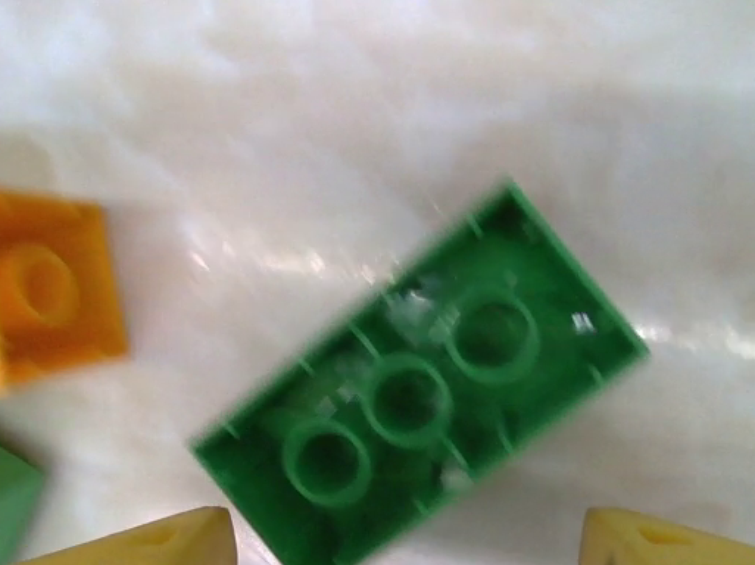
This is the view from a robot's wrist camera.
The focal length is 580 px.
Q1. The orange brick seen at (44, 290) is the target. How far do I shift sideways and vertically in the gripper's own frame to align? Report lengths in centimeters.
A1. 6.1 cm left and 3.4 cm up

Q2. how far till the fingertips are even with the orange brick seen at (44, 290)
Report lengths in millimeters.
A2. around 21 mm

